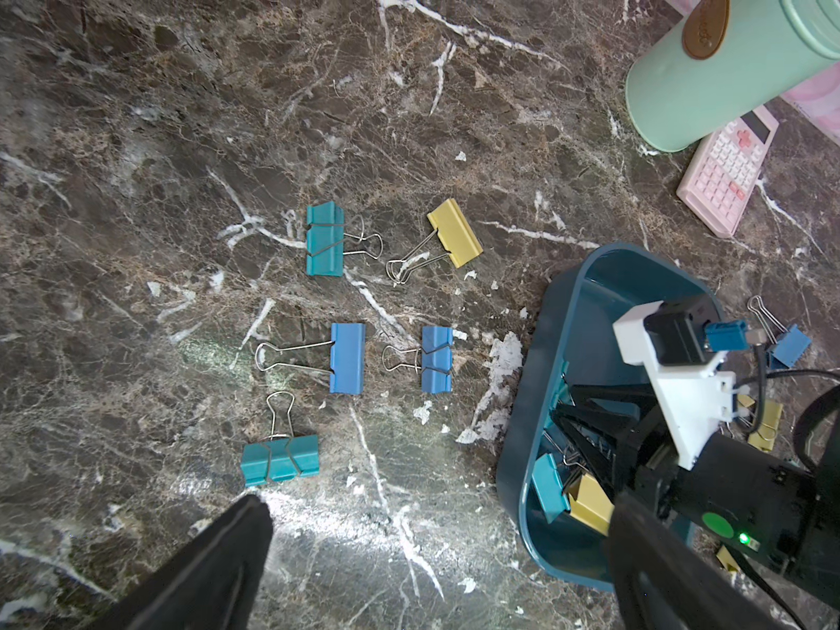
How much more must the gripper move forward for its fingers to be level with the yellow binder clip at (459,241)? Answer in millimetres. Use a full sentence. The forward offset of the yellow binder clip at (459,241) from the gripper's fingertips along the approach axis is 231 millimetres.
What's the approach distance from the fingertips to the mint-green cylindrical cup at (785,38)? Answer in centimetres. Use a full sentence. Counting only the direction the gripper points, the mint-green cylindrical cup at (785,38) is ahead of the jaw tips by 25.5 centimetres.
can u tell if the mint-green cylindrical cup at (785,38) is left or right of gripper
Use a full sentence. In the photo, the mint-green cylindrical cup at (785,38) is found to the right of the gripper.
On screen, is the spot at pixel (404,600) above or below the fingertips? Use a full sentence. The spot at pixel (404,600) appears below the fingertips in the picture.
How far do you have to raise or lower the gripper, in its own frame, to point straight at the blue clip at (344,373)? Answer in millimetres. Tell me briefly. Move the gripper 72 millimetres down.
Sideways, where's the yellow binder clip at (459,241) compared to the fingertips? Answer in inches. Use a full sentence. The side-to-side move that centers the gripper on the yellow binder clip at (459,241) is 0.8 inches to the right.
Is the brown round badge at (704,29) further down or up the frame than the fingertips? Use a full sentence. The brown round badge at (704,29) is further up in the frame.
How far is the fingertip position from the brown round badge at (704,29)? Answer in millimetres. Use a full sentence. The straight-line distance between the gripper tips and the brown round badge at (704,29) is 411 millimetres.
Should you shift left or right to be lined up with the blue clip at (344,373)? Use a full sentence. The lateral correction needed for the blue clip at (344,373) is to the left.
